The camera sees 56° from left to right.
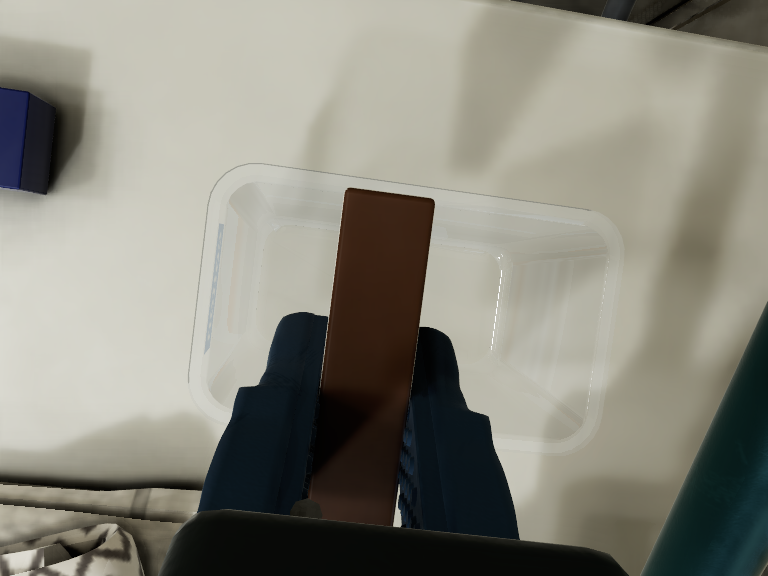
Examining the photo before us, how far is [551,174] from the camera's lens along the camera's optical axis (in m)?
0.37

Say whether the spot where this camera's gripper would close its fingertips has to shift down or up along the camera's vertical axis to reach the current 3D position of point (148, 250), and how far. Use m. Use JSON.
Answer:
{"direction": "up", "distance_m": 0.033}

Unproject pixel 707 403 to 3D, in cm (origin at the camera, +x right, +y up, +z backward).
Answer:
(17.7, -6.3, -39.3)

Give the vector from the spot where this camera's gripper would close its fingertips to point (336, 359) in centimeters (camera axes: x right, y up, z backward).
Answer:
(-0.4, 0.2, 3.7)

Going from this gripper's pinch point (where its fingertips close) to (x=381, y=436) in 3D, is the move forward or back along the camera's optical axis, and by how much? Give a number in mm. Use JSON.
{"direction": "back", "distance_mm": 35}

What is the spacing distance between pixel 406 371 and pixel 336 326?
0.050 ft

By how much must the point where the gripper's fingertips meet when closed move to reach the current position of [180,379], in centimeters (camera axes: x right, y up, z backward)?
(-9.6, -3.0, -18.7)

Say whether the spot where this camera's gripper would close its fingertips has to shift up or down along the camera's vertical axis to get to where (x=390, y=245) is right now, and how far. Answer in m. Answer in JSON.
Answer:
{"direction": "up", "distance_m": 0.023}

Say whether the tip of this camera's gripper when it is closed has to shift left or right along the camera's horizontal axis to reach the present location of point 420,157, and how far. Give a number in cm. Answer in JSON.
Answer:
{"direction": "right", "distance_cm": 2.4}

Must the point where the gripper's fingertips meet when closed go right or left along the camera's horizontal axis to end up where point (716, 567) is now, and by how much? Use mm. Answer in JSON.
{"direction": "right", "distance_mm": 89}

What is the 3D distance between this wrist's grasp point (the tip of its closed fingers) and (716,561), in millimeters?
105

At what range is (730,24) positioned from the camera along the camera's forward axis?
0.55m

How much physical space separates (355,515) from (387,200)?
5.9cm

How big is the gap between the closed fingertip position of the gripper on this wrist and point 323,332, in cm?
1.6

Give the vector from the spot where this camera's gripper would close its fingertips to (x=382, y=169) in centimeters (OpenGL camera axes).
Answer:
(0.4, 7.5, -19.4)

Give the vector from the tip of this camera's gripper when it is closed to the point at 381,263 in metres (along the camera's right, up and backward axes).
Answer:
(0.005, 0.020, 0.037)

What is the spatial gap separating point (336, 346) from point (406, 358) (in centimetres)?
1.3

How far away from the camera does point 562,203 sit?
37.5 centimetres

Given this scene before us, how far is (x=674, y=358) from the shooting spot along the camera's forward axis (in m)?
0.39

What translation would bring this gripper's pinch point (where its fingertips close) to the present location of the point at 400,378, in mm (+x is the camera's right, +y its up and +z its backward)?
(8, -2, 36)
